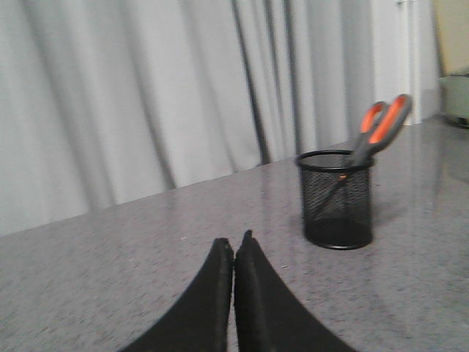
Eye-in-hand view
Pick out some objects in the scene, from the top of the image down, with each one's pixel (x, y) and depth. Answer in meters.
- white curtain: [104, 103], 0.554 m
- orange and gray scissors: [382, 122], 0.409 m
- black mesh pen holder: [336, 205], 0.399 m

